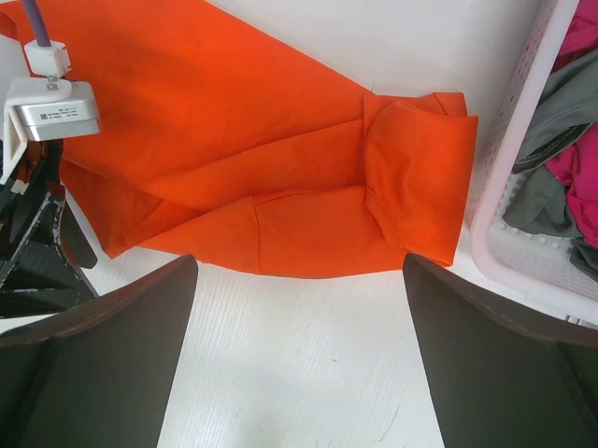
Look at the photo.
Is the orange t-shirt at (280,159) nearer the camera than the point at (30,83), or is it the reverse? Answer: the point at (30,83)
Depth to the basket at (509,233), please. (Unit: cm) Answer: 37.5 centimetres
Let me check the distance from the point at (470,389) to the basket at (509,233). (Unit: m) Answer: 0.332 metres
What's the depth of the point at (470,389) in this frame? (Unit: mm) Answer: 94 millimetres
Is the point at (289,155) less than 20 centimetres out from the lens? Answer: no
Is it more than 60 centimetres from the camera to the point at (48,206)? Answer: no
